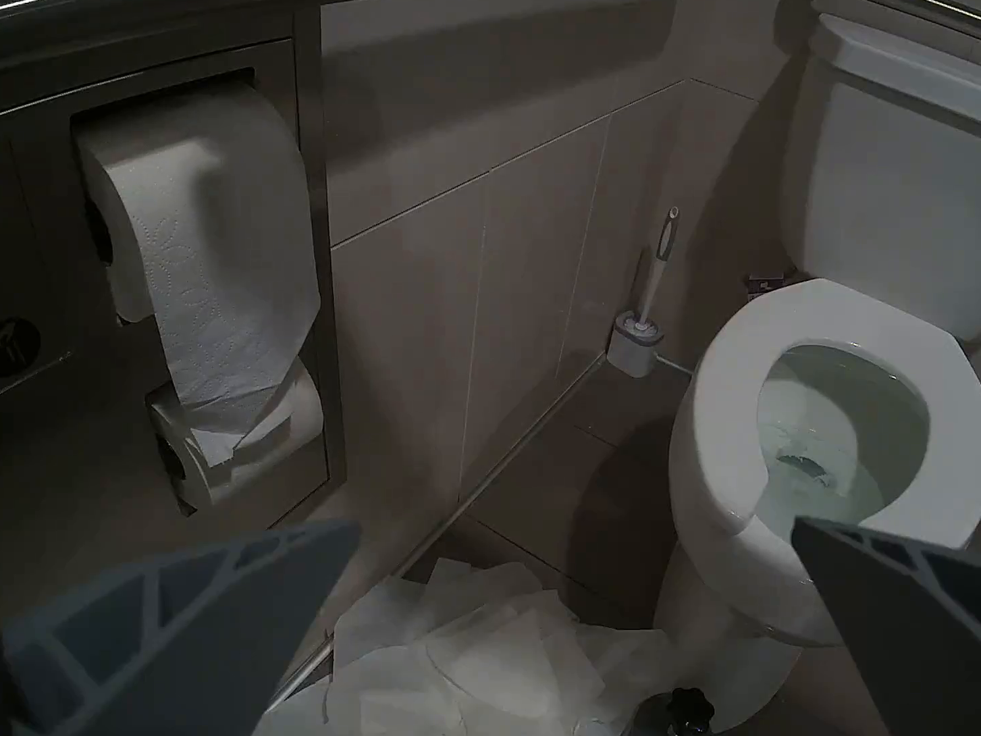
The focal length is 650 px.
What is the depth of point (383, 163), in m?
0.57
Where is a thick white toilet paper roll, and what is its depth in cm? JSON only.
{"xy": [194, 177], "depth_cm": 35.5}
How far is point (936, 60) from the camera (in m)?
0.81
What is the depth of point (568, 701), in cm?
80.0
